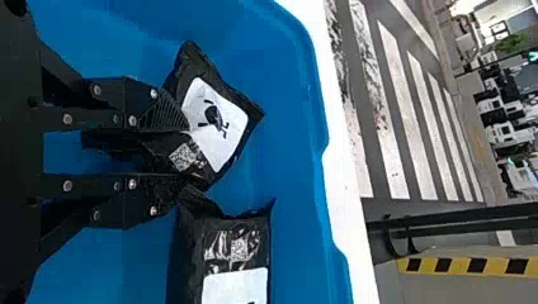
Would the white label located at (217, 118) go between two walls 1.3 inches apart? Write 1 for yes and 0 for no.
0
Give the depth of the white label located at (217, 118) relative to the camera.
That's 20.6 centimeters.
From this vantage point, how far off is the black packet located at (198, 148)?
Roughly 18.9 centimeters.
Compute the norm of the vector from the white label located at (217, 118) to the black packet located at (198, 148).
~3.0 centimeters
